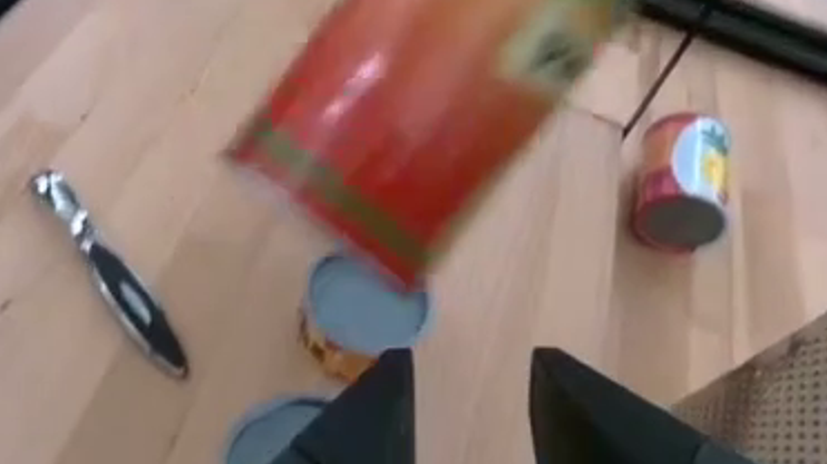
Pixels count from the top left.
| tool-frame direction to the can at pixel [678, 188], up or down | down |
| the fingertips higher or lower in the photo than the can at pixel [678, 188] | lower |
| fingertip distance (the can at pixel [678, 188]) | 41.7 centimeters |
